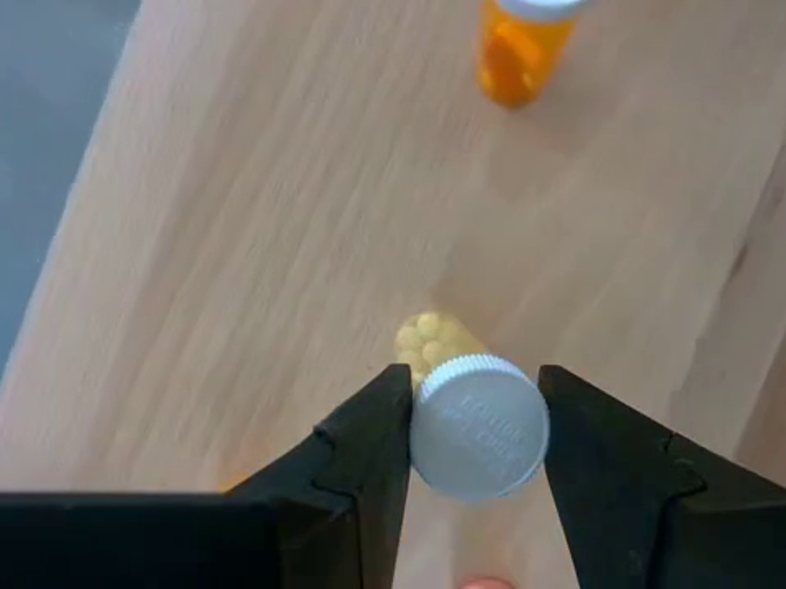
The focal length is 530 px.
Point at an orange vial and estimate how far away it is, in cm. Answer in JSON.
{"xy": [528, 25], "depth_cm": 11.2}
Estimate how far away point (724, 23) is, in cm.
16.2
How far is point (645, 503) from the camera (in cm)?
6.3
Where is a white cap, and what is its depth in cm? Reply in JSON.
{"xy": [482, 411], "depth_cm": 9.3}
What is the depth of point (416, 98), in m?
0.15
